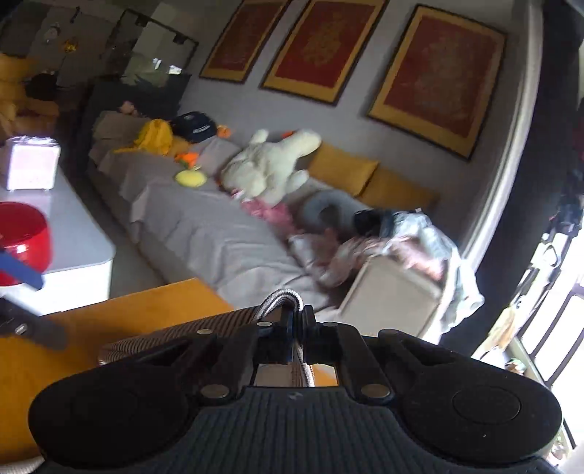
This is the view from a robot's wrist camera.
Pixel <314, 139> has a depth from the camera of 153.9 centimetres.
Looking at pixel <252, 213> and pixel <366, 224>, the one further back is pixel <252, 213>.
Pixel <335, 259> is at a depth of 88.2 centimetres.
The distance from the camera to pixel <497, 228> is 91.8 centimetres.
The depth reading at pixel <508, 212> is 89.6 centimetres.
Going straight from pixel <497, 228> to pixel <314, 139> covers 111.8 centimetres.
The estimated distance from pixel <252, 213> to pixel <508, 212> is 119.6 centimetres.
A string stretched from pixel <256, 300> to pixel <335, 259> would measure 29.4 centimetres.
